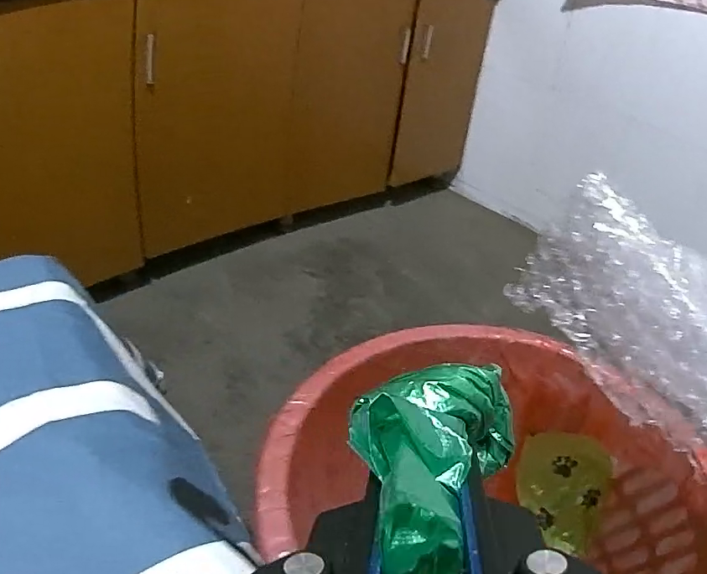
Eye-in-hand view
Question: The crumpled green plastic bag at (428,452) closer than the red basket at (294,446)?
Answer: Yep.

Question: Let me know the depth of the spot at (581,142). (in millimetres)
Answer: 1441

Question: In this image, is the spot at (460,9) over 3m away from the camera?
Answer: Nope.

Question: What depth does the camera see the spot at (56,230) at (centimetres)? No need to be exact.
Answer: 98

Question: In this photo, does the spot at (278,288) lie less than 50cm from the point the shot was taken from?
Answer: Nope.

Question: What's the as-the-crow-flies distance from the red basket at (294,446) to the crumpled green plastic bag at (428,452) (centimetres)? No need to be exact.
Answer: 16

